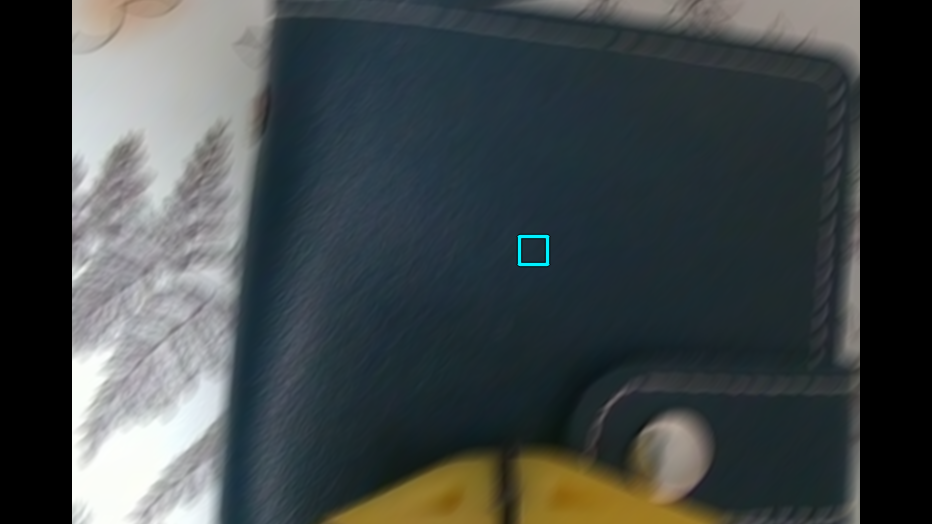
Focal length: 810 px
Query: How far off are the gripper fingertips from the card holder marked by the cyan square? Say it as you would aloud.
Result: three centimetres
